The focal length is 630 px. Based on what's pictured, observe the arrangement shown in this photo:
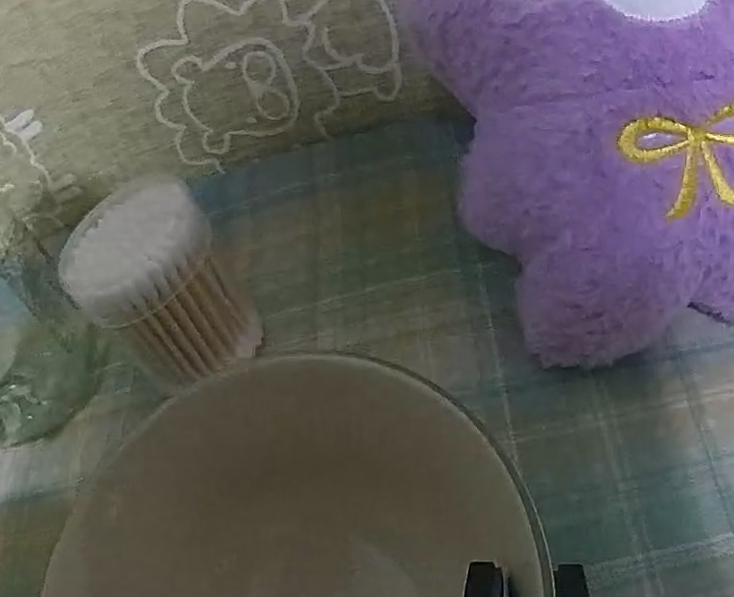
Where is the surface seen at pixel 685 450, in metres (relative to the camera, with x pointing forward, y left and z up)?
(0.174, -0.100, -0.046)

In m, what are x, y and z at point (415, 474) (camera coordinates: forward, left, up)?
(0.140, -0.011, -0.040)

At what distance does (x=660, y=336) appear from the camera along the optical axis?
20.3 centimetres

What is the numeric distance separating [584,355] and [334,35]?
0.19m

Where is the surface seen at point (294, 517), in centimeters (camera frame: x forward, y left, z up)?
(15.9, 2.1, -5.7)

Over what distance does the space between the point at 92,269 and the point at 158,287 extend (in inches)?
1.13

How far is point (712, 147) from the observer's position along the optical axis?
15.9cm

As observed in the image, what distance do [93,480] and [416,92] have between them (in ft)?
0.76

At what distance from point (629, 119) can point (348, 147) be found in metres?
0.17

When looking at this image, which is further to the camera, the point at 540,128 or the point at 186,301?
the point at 186,301

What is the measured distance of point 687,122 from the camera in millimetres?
158

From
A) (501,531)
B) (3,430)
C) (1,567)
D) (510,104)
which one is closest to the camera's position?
(501,531)

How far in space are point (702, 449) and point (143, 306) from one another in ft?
0.63

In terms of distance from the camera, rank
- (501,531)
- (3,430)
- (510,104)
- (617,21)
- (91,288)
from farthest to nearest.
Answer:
(3,430)
(91,288)
(510,104)
(617,21)
(501,531)

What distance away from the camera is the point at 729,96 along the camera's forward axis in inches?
6.09

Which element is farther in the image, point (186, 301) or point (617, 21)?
point (186, 301)

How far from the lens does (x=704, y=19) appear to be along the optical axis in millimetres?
152

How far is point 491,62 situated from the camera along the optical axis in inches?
7.13

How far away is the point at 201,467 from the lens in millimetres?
158

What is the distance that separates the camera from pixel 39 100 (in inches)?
11.37

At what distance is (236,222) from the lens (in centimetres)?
30.9

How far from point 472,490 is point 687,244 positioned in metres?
0.10

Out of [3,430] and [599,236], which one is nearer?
[599,236]
